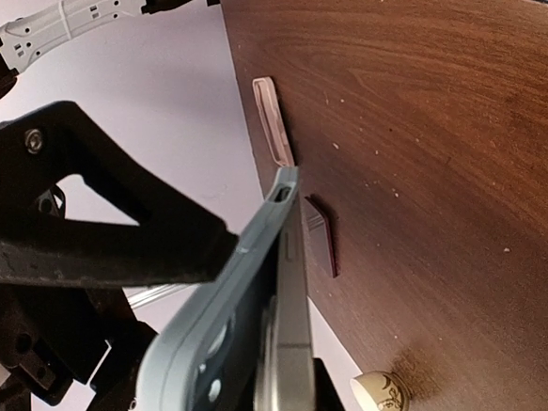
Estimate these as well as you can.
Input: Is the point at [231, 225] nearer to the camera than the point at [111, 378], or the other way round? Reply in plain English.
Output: Going with the point at [111, 378].
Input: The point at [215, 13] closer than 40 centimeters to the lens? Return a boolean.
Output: False
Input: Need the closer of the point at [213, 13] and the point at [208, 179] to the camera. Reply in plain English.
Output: The nearer one is the point at [213, 13].
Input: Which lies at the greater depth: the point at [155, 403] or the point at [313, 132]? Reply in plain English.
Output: The point at [313, 132] lies farther out.
